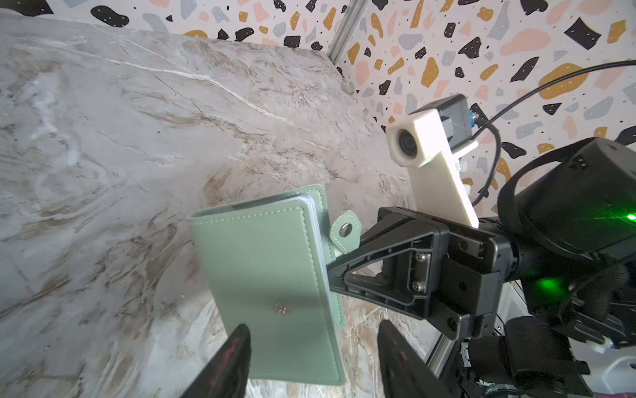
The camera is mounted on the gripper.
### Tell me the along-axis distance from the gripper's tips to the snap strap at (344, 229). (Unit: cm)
6.2 cm

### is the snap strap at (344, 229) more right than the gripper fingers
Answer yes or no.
yes

